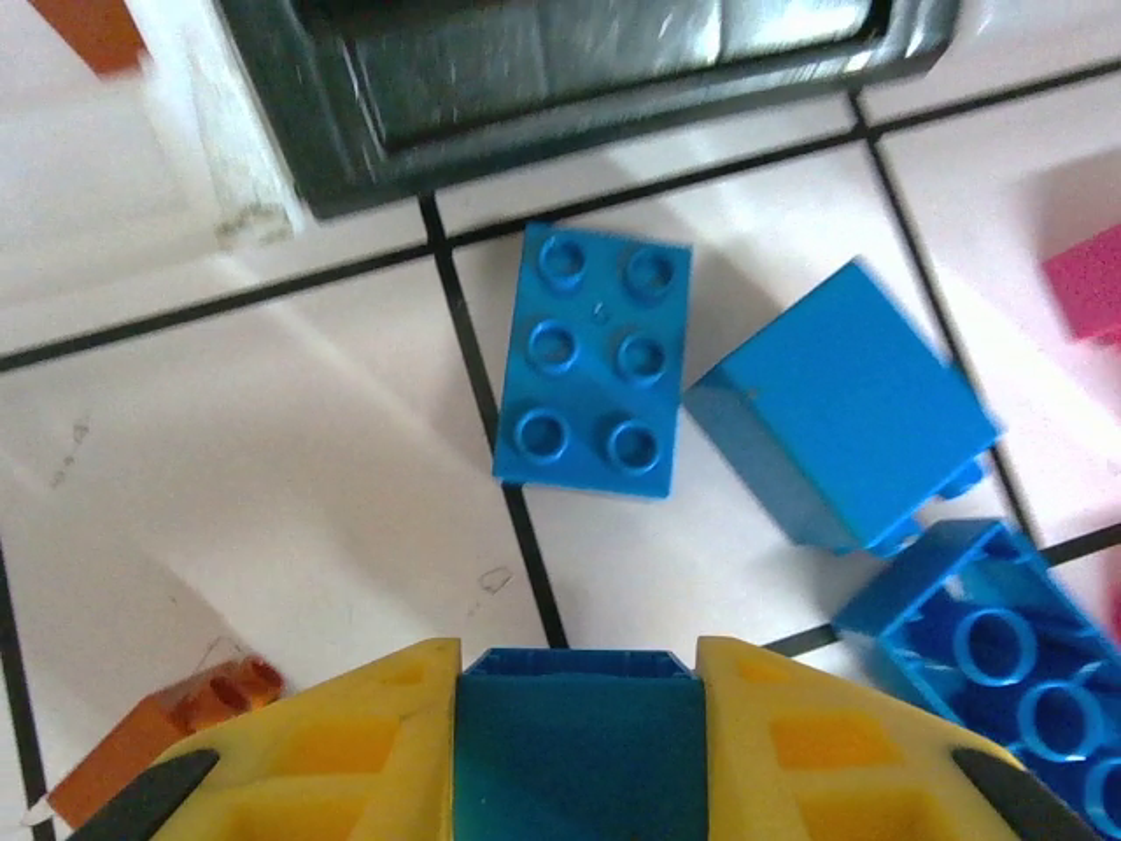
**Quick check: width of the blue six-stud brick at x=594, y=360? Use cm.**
3.1 cm

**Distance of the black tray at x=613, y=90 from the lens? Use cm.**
11.8 cm

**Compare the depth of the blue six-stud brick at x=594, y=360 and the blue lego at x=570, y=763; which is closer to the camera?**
the blue lego

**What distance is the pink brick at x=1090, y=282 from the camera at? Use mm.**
143 mm

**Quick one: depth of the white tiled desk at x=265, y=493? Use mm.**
137 mm

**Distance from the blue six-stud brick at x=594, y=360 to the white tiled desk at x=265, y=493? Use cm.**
7.1 cm

